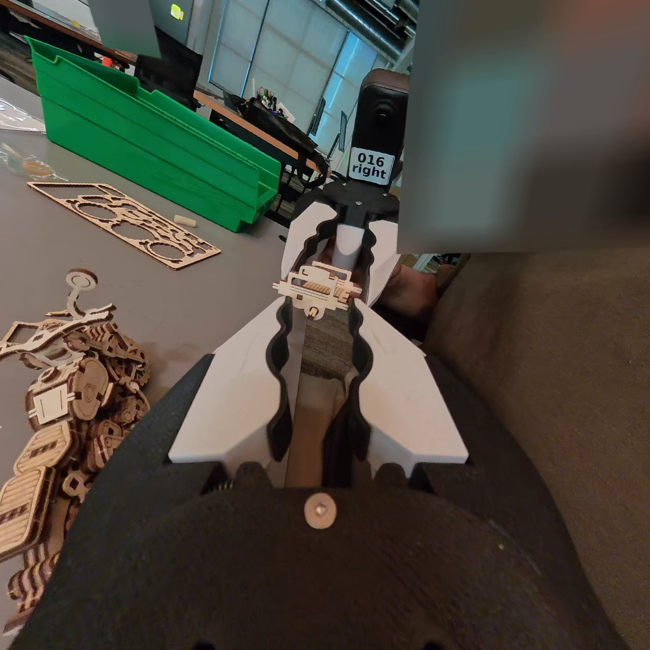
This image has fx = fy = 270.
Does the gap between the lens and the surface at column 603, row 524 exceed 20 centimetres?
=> no
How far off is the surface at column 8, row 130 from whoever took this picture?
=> The surface at column 8, row 130 sits about 33.6 centimetres away.
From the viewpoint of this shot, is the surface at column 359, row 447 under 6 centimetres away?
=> no
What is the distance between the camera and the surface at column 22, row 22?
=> Estimated at 160.6 centimetres.
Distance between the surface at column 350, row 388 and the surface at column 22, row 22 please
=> About 291.3 centimetres.
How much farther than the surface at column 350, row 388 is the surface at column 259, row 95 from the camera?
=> About 180.7 centimetres.
